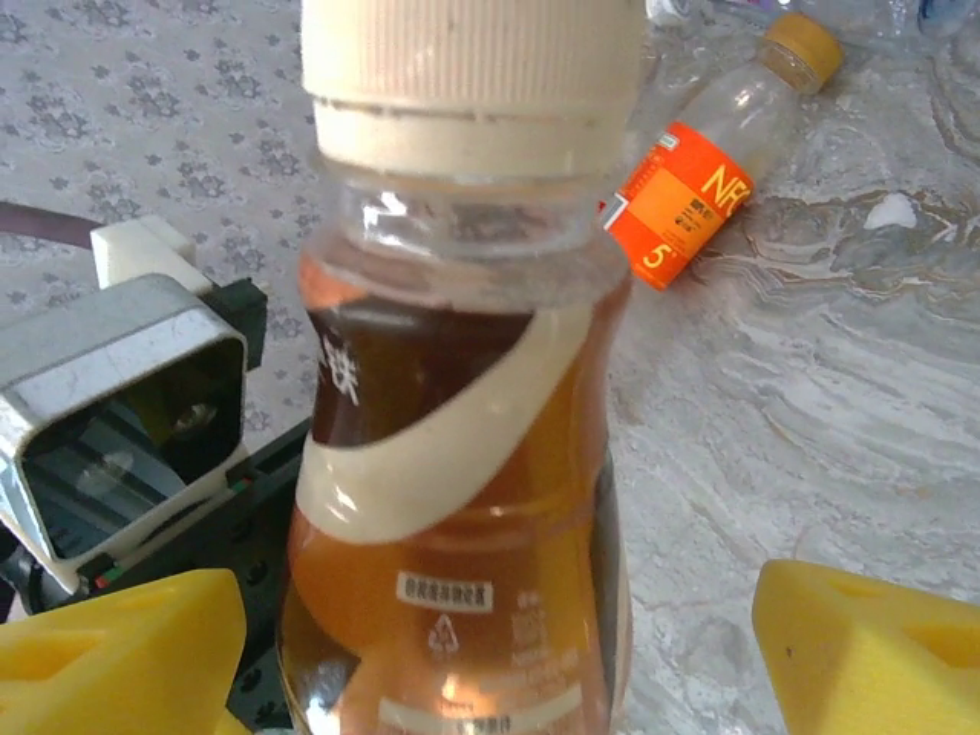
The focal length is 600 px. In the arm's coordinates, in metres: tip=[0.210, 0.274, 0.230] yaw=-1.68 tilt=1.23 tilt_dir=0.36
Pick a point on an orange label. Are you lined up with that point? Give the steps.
Orange label: at (689, 207)
Spot straight below the gripper: right of the picture
Gap right in the picture ~ -0.034 m
Gap up in the picture ~ 0.219 m
Picture right, in the arm's axes = (cos(yaw), sin(yaw)) = (cos(-1.68), sin(-1.68)) = (-0.109, -0.994)
Picture up, in the arm's axes = (-sin(yaw), cos(yaw)) = (0.994, -0.109)
Move = gap right * picture right + gap up * picture up = -0.034 * (-0.109, -0.994) + 0.219 * (0.994, -0.109) = (0.221, 0.010) m
Goal = tip + move = (0.210, 0.274) + (0.221, 0.010) = (0.431, 0.284) m
Length of the move = sqrt(0.221**2 + 0.010**2) = 0.221 m
Lined up (within 0.02 m)? 0.221 >= 0.02, so no
